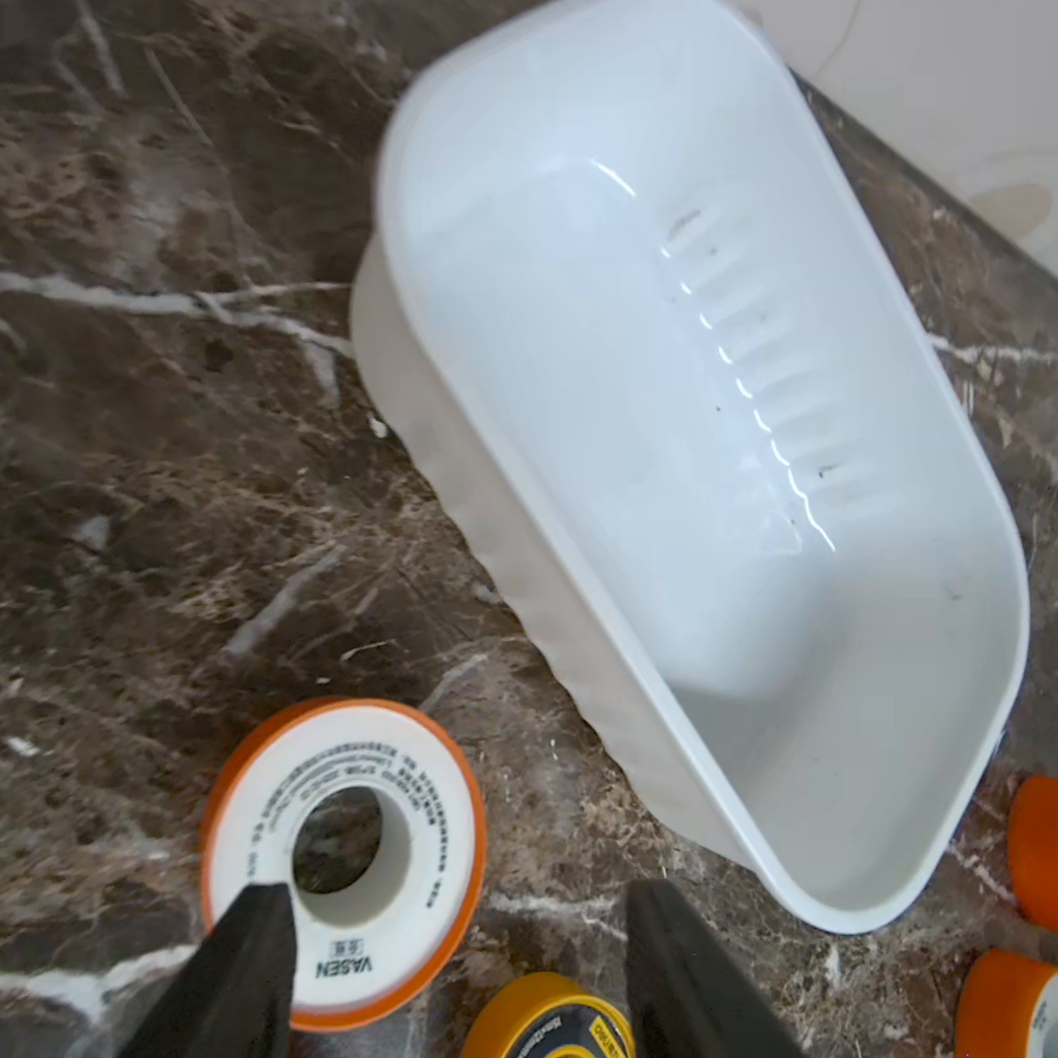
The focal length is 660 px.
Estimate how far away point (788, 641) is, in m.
0.269
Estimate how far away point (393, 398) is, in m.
0.181
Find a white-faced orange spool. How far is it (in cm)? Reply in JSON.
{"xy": [380, 930], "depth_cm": 16.4}
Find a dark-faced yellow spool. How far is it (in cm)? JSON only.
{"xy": [545, 1024], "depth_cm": 18.6}
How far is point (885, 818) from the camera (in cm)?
21.0
